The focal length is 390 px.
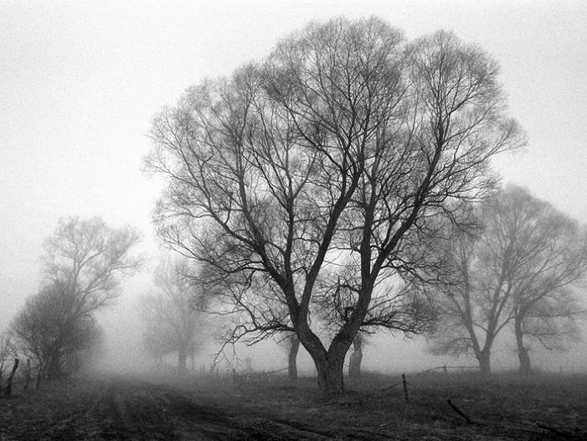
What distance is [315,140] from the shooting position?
1415 cm

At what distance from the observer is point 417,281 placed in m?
15.1

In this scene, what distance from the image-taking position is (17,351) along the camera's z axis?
31001mm

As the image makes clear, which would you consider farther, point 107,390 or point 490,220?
point 490,220

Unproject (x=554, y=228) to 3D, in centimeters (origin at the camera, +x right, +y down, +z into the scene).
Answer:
(1798, 54, 2601)

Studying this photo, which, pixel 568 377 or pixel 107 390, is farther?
pixel 568 377

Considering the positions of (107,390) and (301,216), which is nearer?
(301,216)

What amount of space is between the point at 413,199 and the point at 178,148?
906 centimetres

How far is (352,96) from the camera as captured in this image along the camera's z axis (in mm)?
13639

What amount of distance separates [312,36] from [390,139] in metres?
4.61

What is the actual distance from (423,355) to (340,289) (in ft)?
173

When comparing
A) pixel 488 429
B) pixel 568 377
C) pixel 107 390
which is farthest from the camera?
pixel 568 377

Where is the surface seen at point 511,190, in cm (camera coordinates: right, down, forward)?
(1559, -213, 2717)

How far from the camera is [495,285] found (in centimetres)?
2775

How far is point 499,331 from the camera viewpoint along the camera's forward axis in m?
27.6

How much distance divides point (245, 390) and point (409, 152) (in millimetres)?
14009

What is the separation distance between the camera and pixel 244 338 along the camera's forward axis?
54.3ft

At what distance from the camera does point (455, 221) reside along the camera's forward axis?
13.6m

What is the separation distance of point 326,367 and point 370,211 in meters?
5.87

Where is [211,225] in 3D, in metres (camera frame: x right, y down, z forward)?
(-3.39, 0.19, 16.15)

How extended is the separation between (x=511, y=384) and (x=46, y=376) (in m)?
29.1

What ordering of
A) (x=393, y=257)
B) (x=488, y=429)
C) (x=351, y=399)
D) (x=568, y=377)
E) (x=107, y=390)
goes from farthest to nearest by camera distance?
(x=568, y=377) → (x=107, y=390) → (x=393, y=257) → (x=351, y=399) → (x=488, y=429)

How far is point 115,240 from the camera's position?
109 ft
